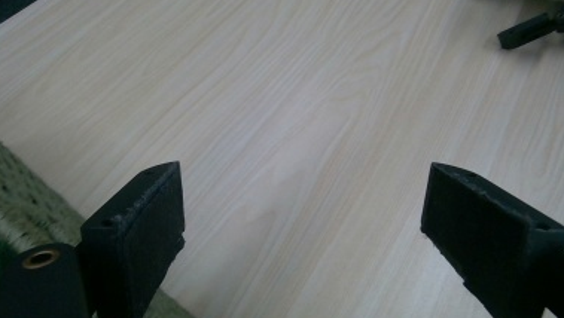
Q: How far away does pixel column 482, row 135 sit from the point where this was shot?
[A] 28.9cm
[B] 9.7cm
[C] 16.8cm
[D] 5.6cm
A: A
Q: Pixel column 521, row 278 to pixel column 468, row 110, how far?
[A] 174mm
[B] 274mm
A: B
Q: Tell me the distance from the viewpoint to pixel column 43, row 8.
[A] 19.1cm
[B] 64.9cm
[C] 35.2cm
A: C
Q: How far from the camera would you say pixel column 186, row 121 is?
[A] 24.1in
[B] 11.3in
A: B
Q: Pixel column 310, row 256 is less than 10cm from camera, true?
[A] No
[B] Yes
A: A
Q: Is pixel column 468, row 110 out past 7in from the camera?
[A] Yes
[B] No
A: A
